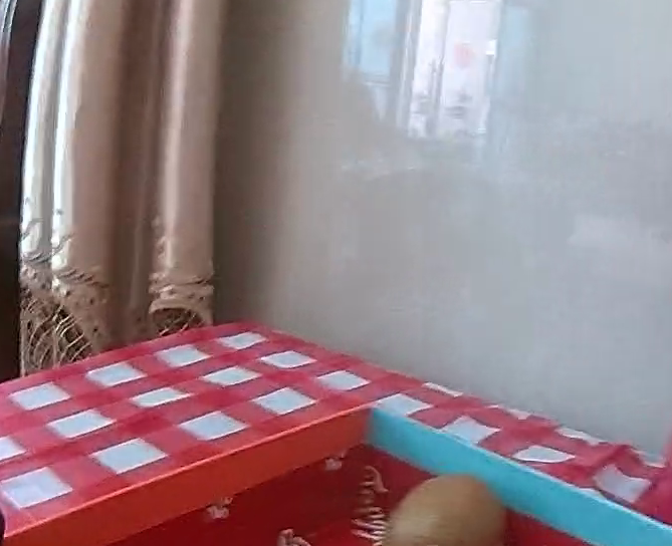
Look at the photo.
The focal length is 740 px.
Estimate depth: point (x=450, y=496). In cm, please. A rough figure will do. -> It's 28 cm away.
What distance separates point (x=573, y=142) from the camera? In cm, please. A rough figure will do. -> It's about 51 cm away.
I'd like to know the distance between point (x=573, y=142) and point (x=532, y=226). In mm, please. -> Roughly 69 mm.
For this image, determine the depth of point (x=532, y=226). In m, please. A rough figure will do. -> Roughly 0.53 m.
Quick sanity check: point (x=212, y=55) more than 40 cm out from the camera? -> yep
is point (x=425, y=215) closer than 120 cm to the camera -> yep
